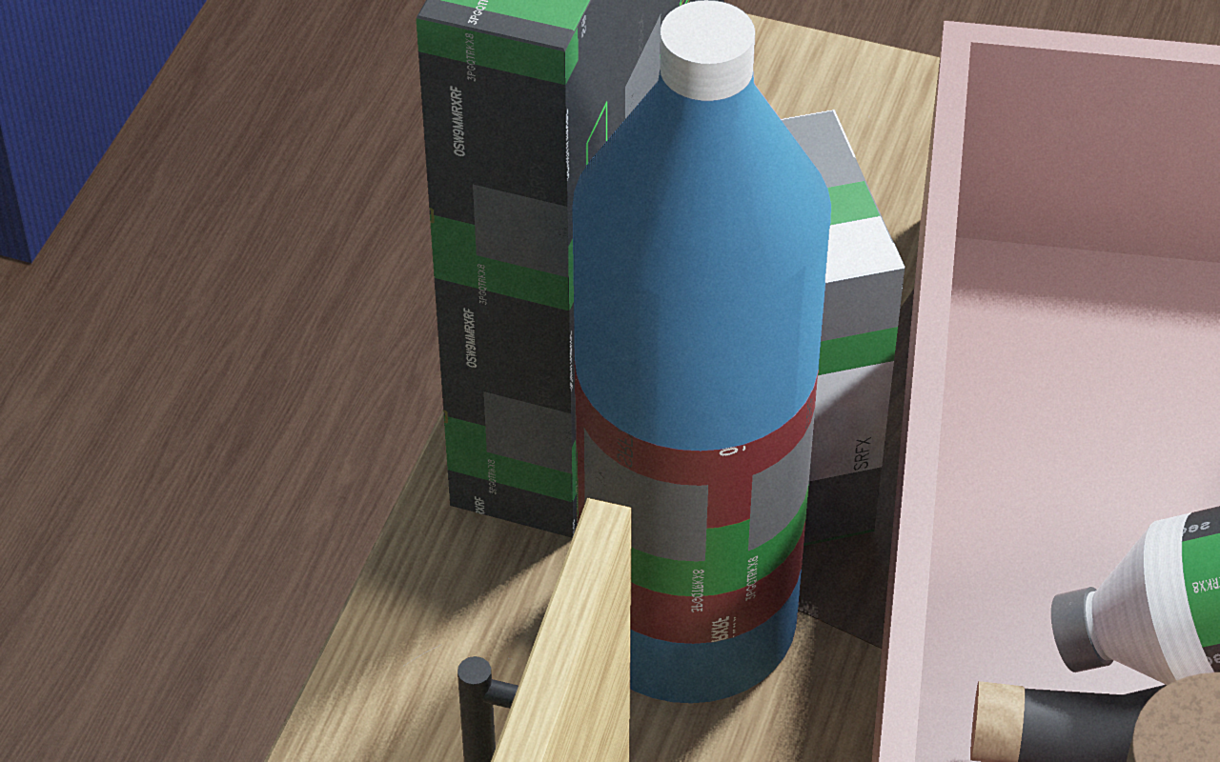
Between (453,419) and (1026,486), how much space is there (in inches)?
9.57

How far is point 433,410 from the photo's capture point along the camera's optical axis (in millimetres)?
2149

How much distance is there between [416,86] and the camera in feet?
7.844

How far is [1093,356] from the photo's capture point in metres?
1.208

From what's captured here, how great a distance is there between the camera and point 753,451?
981mm

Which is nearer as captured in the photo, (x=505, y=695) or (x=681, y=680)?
(x=505, y=695)

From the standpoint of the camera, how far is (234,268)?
2249mm

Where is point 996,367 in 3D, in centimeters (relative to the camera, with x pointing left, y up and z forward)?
(-16.7, 0.6, 120.4)

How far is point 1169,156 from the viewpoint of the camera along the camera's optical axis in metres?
1.201

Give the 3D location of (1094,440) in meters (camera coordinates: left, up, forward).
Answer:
(-0.205, -0.025, 1.176)

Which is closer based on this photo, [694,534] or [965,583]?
[694,534]

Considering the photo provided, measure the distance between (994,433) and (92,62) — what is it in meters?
1.264

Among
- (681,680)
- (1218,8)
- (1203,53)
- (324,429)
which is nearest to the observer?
(681,680)

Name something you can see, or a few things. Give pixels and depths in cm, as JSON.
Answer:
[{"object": "bottle", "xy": [701, 358], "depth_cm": 93.8}]

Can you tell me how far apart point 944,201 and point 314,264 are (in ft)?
3.954

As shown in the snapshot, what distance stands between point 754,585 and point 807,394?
0.302 feet

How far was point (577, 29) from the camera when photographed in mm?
951

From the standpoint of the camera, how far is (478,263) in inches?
40.85
